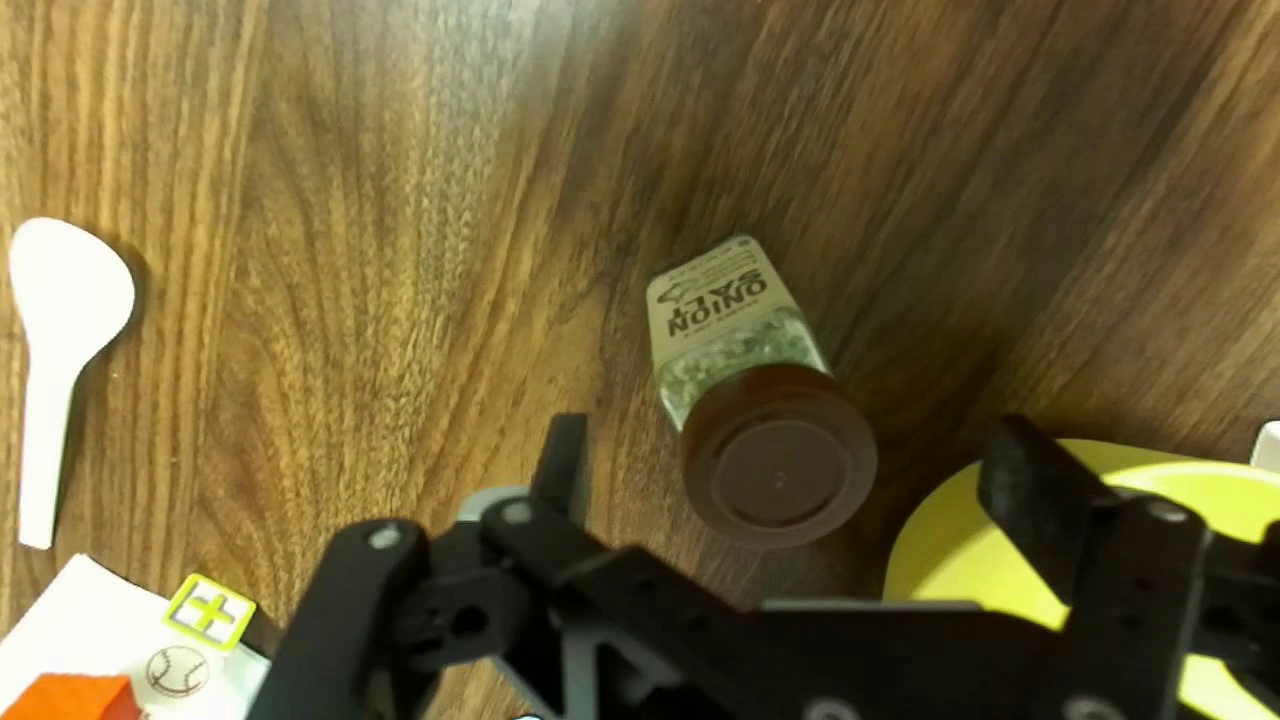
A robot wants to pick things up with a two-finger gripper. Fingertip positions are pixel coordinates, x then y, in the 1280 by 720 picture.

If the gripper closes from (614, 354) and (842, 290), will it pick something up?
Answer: No

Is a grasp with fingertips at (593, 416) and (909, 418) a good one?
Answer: Yes

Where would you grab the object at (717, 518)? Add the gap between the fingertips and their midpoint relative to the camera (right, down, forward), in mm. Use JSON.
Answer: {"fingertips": [[637, 450], [881, 363]], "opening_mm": 66, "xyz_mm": [28, 11, 188]}

